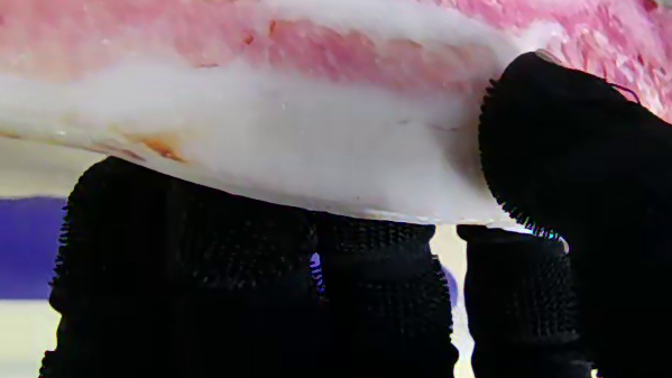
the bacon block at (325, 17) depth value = 9.2 cm
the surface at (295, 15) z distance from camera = 9.1 cm
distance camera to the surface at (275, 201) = 9.8 cm
